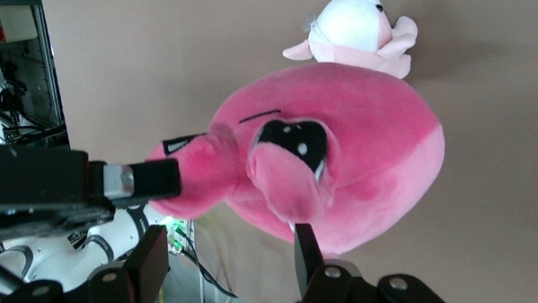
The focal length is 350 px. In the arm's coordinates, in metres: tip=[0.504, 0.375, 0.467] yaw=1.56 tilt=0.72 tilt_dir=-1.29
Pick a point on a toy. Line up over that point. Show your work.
Toy: pixel (358, 155)
Going straight down, the gripper lands at: (275, 205)
Gap right in the picture ~ 0.023 m
Gap up in the picture ~ 0.016 m
Picture right, in the arm's axes = (cos(yaw), sin(yaw)) = (cos(1.56), sin(1.56)) = (0.011, 1.000)
Picture up, in the arm's axes = (-sin(yaw), cos(yaw)) = (-1.000, 0.011)
Move = gap right * picture right + gap up * picture up = 0.023 * (0.011, 1.000) + 0.016 * (-1.000, 0.011) = (-0.016, 0.023) m
New position = tip + move = (0.504, 0.375) + (-0.016, 0.023) = (0.488, 0.398) m
Distance to move = sqrt((-0.016)**2 + 0.023**2) = 0.028 m
Already lined up (within 0.02 m)? 0.028 >= 0.02, so no
